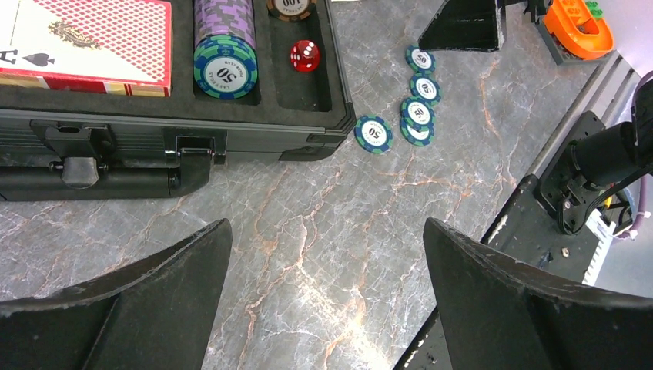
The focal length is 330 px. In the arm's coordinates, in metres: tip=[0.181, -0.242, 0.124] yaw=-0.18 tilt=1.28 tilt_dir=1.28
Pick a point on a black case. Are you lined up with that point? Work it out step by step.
Black case: pixel (186, 130)
Spot straight below the gripper: (276, 265)
Offset right in the picture: about -0.070 m
Offset up in the picture: about 0.064 m
Picture right, in the arm's axes = (cos(yaw), sin(yaw)) = (cos(-0.18), sin(-0.18)) = (0.984, -0.179)
Picture up, in the arm's axes = (-sin(yaw), cos(yaw)) = (0.179, 0.984)
Move = offset right * picture right + offset up * picture up = -0.070 * (0.984, -0.179) + 0.064 * (0.179, 0.984) = (-0.057, 0.076) m
Target = tip + move = (0.181, -0.242) + (-0.057, 0.076) = (0.124, -0.166) m
Distance to move = sqrt((-0.057)^2 + 0.076^2) = 0.095 m
Lined up (within 0.02 m)? 0.095 >= 0.02, so no
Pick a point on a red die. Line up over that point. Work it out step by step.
Red die: pixel (305, 52)
Spot straight below the gripper: (276, 265)
Offset right in the picture: about 0.002 m
Offset up in the picture: about 0.152 m
Picture right, in the arm's axes = (cos(yaw), sin(yaw)) = (cos(-0.18), sin(-0.18)) = (0.984, -0.179)
Picture up, in the arm's axes = (-sin(yaw), cos(yaw)) = (0.179, 0.984)
Move = offset right * picture right + offset up * picture up = 0.002 * (0.984, -0.179) + 0.152 * (0.179, 0.984) = (0.029, 0.149) m
Target = tip + move = (0.181, -0.242) + (0.029, 0.149) = (0.210, -0.093) m
Distance to move = sqrt(0.029^2 + 0.149^2) = 0.152 m
Already lined up (within 0.02 m)? 0.152 >= 0.02, so no
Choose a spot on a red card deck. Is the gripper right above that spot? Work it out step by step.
Red card deck: pixel (82, 45)
Spot straight below the gripper: (276, 265)
Offset right in the picture: about -0.127 m
Offset up in the picture: about 0.100 m
Picture right, in the arm's axes = (cos(yaw), sin(yaw)) = (cos(-0.18), sin(-0.18)) = (0.984, -0.179)
Picture up, in the arm's axes = (-sin(yaw), cos(yaw)) = (0.179, 0.984)
Move = offset right * picture right + offset up * picture up = -0.127 * (0.984, -0.179) + 0.100 * (0.179, 0.984) = (-0.107, 0.121) m
Target = tip + move = (0.181, -0.242) + (-0.107, 0.121) = (0.074, -0.121) m
Distance to move = sqrt((-0.107)^2 + 0.121^2) = 0.162 m
Lined up (within 0.02 m)? 0.162 >= 0.02, so no
